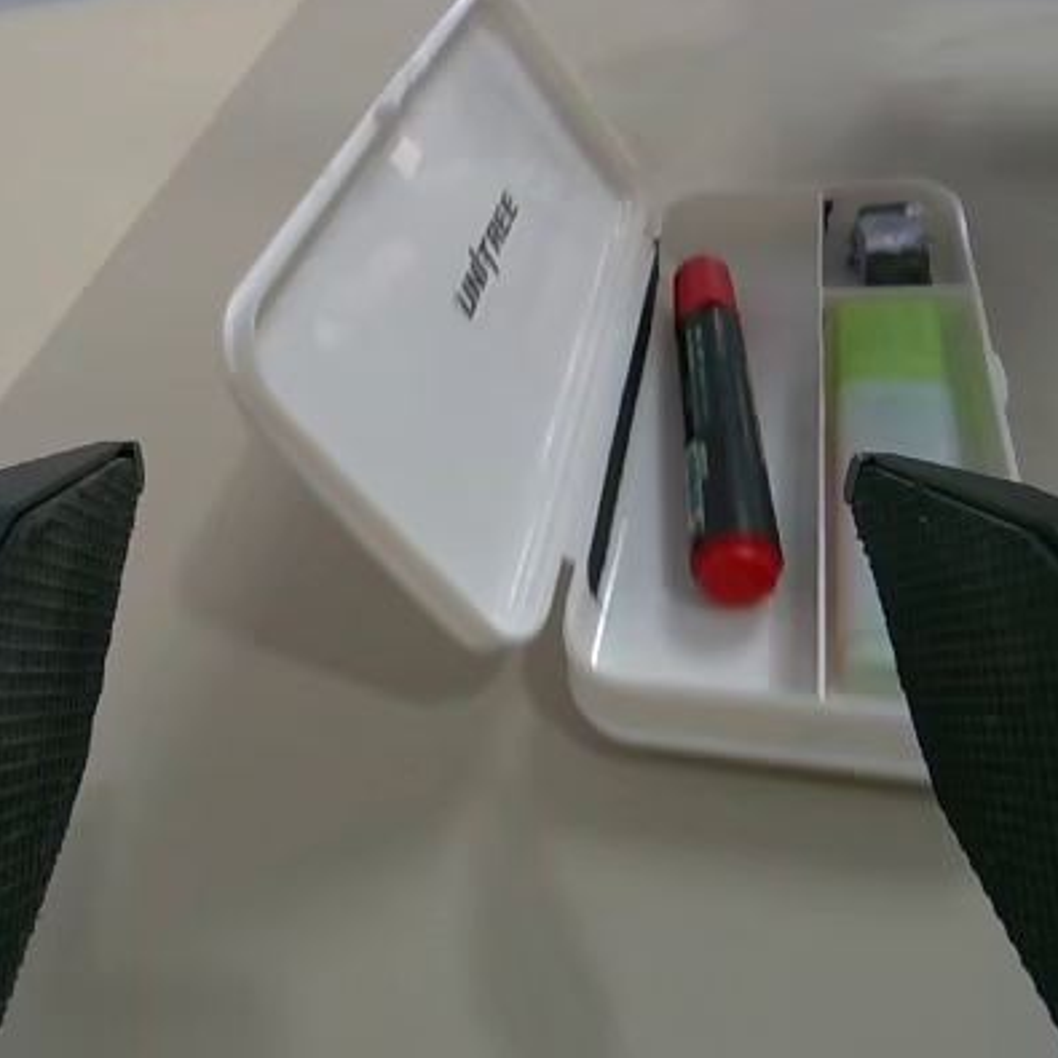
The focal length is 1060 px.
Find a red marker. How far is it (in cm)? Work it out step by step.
Pixel: (732, 515)
Endpoints: (685, 433), (760, 428)
Size in pixels = sqrt((760 - 685)^2 + (433 - 428)^2) = 75 px
Real size ≈ 1.6 cm
Depth = focal length * real size / size in pixels = 1060 * 1.6 / 75 = 22.6 cm
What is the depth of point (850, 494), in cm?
10.7
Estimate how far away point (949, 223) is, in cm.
30.0
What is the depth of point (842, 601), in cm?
21.5
